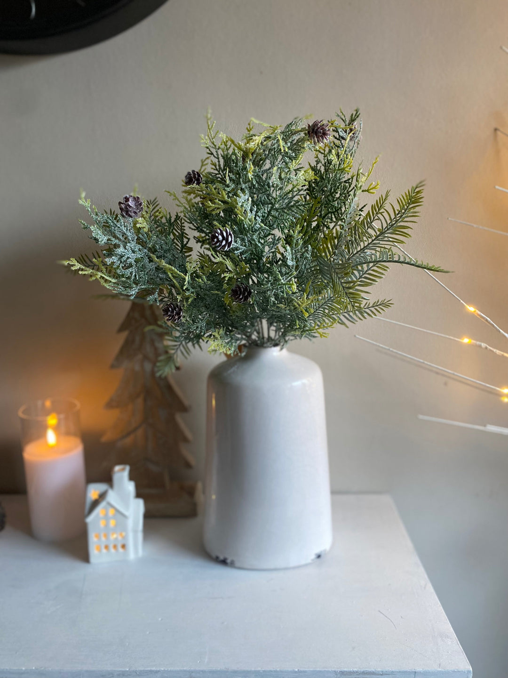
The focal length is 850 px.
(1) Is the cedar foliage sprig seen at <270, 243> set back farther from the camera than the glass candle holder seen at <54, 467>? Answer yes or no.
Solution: no
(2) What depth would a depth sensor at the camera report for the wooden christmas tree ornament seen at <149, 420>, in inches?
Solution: 40.6
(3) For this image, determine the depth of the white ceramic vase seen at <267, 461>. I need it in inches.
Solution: 35.3
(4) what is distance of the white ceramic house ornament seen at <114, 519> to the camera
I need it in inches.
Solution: 36.9
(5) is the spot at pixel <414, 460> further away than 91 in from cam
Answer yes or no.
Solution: no
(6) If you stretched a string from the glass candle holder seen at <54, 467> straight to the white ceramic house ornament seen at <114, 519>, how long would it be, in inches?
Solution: 4.1
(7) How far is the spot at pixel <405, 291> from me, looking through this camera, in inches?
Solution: 37.8
